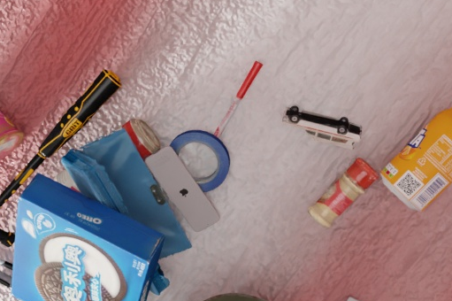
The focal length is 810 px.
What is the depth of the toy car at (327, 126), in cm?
115.0
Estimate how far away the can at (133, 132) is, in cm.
118.8
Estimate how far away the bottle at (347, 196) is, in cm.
115.5
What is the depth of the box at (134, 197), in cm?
115.3
